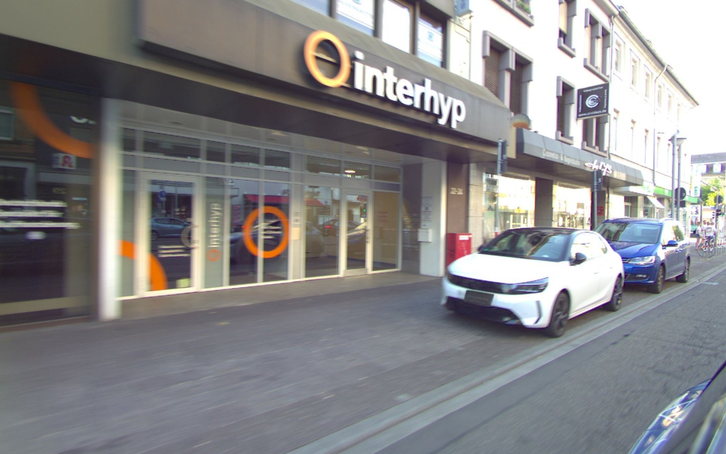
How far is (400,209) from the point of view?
37.1ft

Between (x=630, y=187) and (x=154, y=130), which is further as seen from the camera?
(x=630, y=187)

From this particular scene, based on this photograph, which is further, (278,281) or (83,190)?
(278,281)

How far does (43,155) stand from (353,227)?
32.8 feet

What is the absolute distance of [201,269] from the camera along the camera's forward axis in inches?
298

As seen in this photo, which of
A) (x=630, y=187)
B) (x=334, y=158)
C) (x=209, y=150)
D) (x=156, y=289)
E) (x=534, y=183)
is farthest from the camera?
(x=630, y=187)

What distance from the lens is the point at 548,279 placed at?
16.9 ft

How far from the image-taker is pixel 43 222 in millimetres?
5544

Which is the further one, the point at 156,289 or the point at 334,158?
the point at 334,158

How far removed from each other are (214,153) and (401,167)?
509cm

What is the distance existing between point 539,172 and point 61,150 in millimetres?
13304

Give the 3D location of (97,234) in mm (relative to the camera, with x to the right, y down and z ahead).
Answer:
(-3586, 101, 5211)

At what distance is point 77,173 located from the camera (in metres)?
5.40

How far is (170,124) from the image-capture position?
279 inches

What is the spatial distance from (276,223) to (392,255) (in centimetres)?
478

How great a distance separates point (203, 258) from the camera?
7.62 m

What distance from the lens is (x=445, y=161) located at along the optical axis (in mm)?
10306

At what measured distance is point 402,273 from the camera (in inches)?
416

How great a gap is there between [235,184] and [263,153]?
3.34 metres

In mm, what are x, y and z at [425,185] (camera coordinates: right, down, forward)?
(1721, -1109, 10718)

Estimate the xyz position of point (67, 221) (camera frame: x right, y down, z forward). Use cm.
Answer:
(-391, -7, 508)

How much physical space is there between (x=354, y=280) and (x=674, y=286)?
310 inches

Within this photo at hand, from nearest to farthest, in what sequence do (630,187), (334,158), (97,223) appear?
(97,223), (334,158), (630,187)
